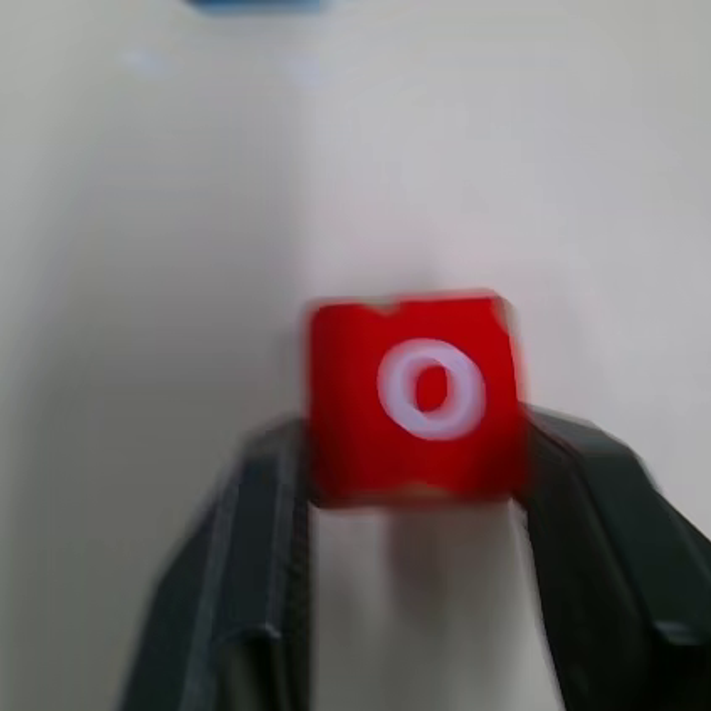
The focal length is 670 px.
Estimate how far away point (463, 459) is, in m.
0.092
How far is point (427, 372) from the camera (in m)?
0.095
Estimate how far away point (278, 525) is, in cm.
7.0
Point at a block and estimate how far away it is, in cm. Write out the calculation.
Position in the image: (417, 421)
Edges: (309, 407), (517, 394)
Apparent span = sqrt((517 - 309)^2 + (407 - 394)^2) = 208 px
Actual span ≈ 3.0 cm
Distance from the camera = focal length * actual span / apparent span = 670 * 3.0 / 208 = 9.7 cm
